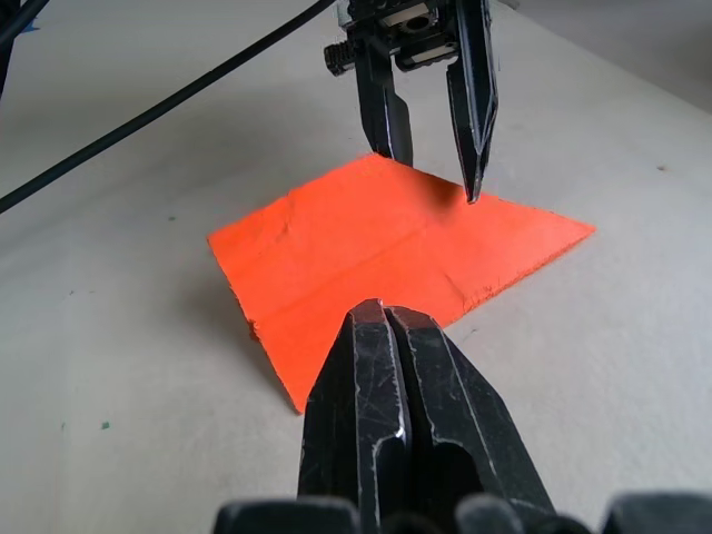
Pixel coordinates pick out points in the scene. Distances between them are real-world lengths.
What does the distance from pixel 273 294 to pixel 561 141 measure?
0.165m

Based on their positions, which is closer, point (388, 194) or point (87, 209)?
point (388, 194)

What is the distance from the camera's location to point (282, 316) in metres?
0.142

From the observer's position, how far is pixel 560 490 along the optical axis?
119mm

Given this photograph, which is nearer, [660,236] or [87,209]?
[660,236]

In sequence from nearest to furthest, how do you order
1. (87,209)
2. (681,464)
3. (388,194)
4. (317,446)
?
(317,446) → (681,464) → (388,194) → (87,209)

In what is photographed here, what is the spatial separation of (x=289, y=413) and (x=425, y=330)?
8.3 cm

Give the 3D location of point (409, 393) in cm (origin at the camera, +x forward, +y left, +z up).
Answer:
(6.7, -0.8, -2.0)

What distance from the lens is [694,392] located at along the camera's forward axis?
0.434 feet

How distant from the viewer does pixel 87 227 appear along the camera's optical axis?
211 millimetres

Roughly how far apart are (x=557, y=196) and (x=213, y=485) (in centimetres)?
17.2

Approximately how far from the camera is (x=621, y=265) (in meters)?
0.164

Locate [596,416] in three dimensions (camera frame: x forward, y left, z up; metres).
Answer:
(0.130, -0.072, -0.046)

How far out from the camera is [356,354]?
71 mm

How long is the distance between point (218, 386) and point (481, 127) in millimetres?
133

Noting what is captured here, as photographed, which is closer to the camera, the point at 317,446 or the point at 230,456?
the point at 317,446

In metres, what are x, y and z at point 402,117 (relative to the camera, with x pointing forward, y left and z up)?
(0.193, -0.020, 0.065)

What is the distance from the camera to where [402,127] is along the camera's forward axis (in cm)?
19.1

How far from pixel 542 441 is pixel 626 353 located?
0.143ft

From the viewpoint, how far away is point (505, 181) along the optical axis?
0.197m

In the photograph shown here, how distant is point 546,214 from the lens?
178 mm

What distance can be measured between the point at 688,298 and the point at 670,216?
0.041 meters

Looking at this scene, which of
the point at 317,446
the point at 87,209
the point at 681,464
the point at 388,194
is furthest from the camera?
the point at 87,209
